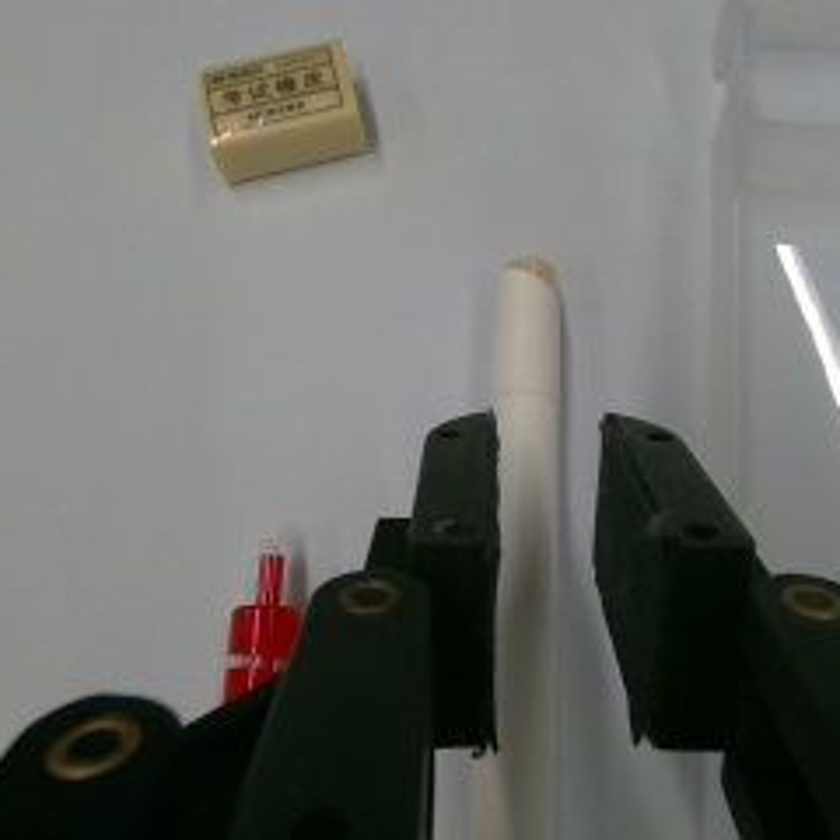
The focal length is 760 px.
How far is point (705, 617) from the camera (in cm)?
7.1
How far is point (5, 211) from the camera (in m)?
0.167
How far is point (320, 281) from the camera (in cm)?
15.7
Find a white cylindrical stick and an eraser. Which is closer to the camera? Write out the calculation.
White cylindrical stick: at (516, 792), depth ≈ 9.9 cm
Eraser: at (285, 117), depth ≈ 15.7 cm
Compare the depths: 9.9 < 15.7
Closer to the camera: white cylindrical stick
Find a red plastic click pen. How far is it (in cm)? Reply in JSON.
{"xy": [264, 621], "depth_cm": 12.3}
